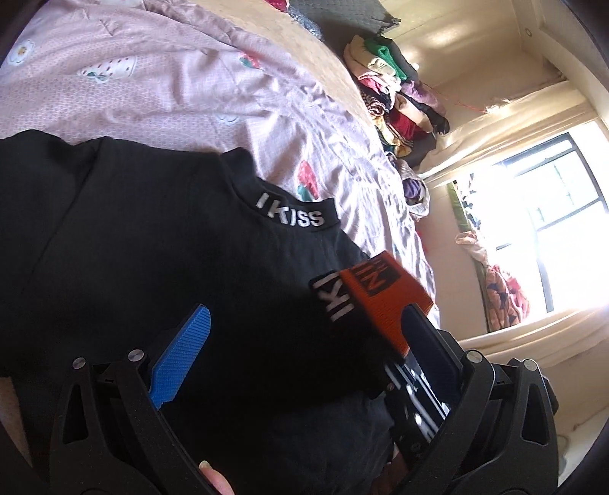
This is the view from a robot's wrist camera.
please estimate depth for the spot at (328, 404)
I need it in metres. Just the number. 0.189
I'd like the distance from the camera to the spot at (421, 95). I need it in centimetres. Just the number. 137.7
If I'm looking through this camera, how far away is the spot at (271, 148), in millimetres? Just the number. 280
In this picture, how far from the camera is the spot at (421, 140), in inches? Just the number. 65.5
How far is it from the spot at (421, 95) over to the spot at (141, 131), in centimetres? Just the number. 192.2
